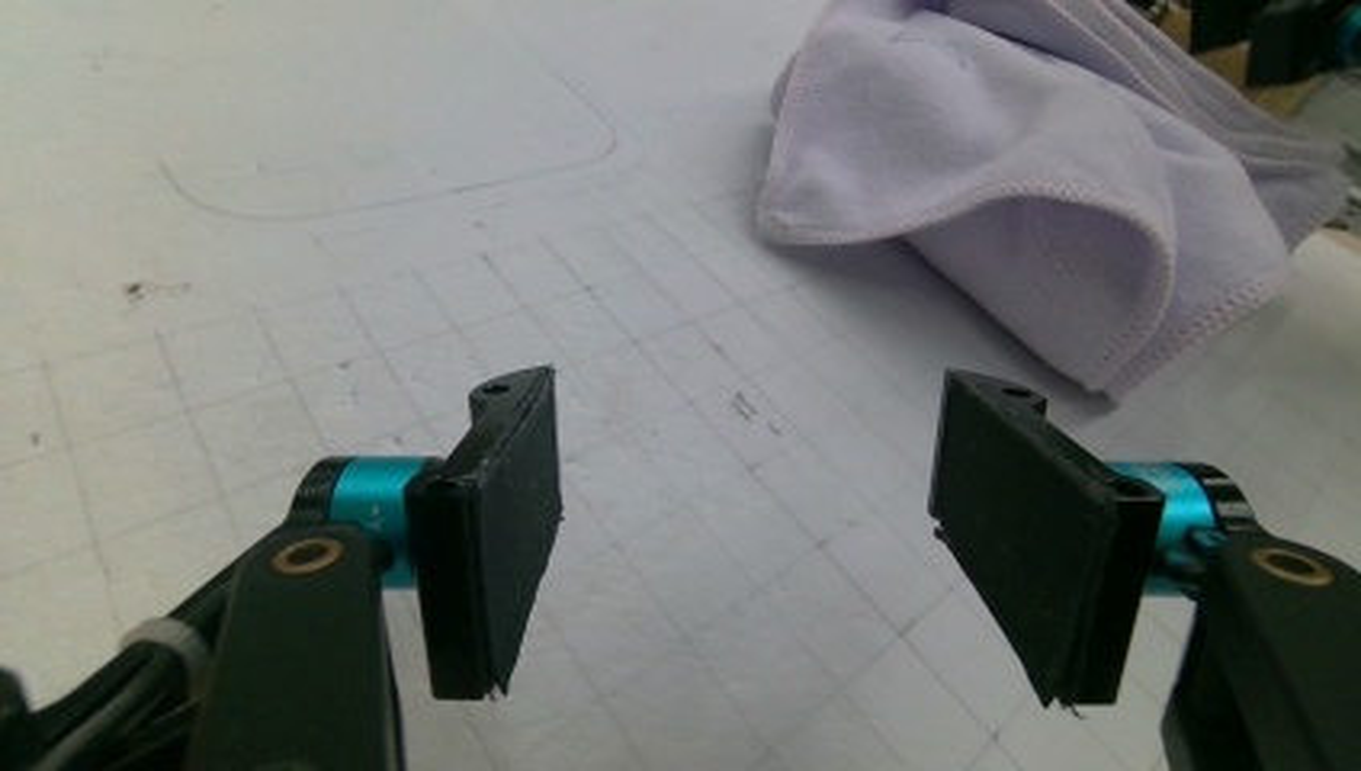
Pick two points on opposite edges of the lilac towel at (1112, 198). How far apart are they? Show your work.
Actual size ≈ 16.4 cm
Edge pixels: (803, 51), (1284, 280)
Size in the image = √((1284 - 803)² + (280 - 51)²) = 533 px
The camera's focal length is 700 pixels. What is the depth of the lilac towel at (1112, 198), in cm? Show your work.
Distance = focal length · actual size / size in the image = 700 · 16.4 / 533 = 21.5 cm
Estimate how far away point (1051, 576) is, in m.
0.076
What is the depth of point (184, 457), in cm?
13.3
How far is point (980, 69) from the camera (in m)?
0.230
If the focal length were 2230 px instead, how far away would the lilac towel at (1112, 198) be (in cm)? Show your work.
Distance = focal length · actual size / size in the image = 2230 · 16.4 / 533 = 68.6 cm
